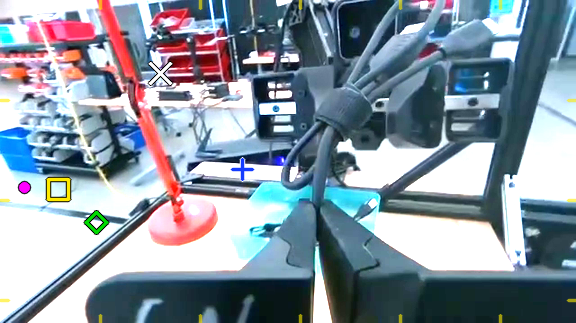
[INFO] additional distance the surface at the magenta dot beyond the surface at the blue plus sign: 192 centimetres
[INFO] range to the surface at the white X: 458 centimetres
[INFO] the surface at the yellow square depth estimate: 269 centimetres
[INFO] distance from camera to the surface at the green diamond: 217 centimetres
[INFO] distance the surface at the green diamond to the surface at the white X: 312 centimetres
